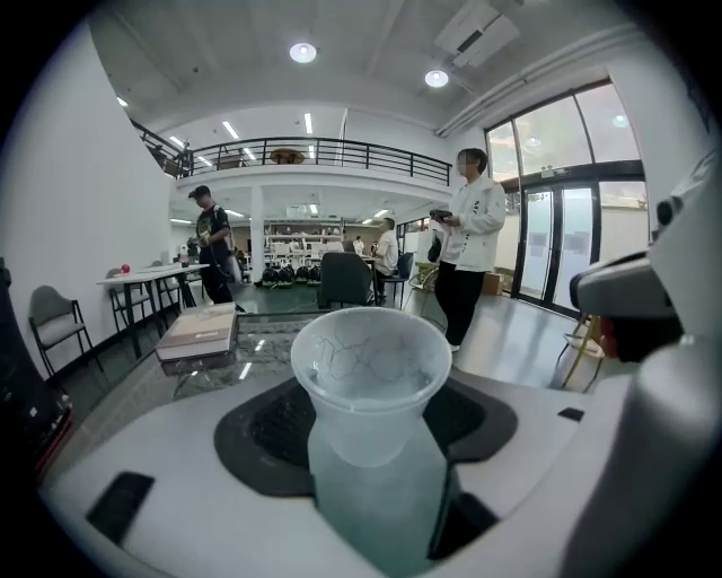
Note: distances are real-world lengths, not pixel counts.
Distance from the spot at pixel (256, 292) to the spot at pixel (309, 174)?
282 centimeters
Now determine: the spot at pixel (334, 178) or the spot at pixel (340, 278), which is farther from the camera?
the spot at pixel (334, 178)
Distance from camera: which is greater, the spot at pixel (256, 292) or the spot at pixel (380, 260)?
the spot at pixel (256, 292)
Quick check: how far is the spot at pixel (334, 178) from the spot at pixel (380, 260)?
259 centimeters
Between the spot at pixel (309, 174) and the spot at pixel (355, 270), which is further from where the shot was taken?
the spot at pixel (309, 174)
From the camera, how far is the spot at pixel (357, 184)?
369 centimeters
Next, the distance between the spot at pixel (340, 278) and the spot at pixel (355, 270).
15 centimeters
